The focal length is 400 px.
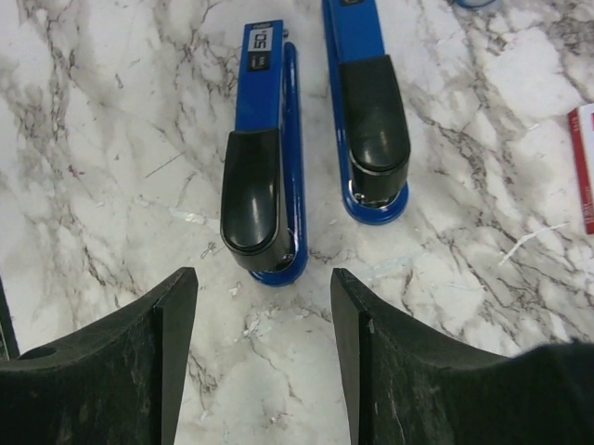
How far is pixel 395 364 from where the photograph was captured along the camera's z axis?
0.067m

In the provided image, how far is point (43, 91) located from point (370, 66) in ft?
0.800

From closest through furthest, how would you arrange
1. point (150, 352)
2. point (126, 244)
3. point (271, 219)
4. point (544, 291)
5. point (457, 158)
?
point (150, 352), point (271, 219), point (544, 291), point (457, 158), point (126, 244)

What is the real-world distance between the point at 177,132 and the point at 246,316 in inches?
5.08

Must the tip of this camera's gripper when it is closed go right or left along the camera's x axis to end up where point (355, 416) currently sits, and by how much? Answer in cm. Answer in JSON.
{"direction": "right", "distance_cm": 2.7}

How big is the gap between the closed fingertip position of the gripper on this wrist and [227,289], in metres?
0.097

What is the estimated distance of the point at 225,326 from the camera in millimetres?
234

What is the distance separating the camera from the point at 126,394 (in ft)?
0.251

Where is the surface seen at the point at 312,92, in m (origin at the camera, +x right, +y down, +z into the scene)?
(0.009, -0.082, 0.255)

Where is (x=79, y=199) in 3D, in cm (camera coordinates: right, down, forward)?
(-14.8, -1.5, 26.6)

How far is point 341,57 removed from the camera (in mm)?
203

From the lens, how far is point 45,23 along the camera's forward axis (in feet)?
0.987

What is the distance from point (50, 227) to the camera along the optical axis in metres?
0.265

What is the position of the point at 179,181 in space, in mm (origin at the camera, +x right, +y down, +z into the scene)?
(-76, -27, 257)

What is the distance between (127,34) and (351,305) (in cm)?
27.7

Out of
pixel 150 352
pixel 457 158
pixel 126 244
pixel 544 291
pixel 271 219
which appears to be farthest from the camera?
pixel 126 244

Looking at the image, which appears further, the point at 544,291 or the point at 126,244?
the point at 126,244

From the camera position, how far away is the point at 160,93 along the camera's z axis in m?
0.272

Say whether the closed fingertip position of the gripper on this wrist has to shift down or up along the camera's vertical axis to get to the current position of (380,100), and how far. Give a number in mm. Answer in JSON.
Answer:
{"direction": "up", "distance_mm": 75}

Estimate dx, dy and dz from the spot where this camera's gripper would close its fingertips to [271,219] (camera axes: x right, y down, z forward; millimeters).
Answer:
(0, -21, 28)

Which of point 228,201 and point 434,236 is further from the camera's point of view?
point 434,236

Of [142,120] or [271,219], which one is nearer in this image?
[271,219]

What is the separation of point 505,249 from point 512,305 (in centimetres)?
2.9

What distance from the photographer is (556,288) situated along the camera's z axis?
0.212 meters

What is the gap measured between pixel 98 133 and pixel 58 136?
0.108 ft

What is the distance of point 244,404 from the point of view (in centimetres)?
22.4

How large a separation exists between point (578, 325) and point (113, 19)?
1.162 feet
